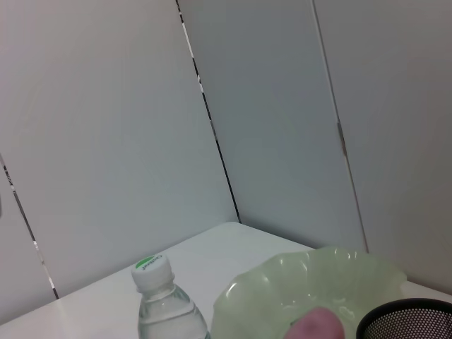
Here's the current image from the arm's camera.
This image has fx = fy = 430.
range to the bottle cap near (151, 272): 0.348m
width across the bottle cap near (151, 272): 0.030m
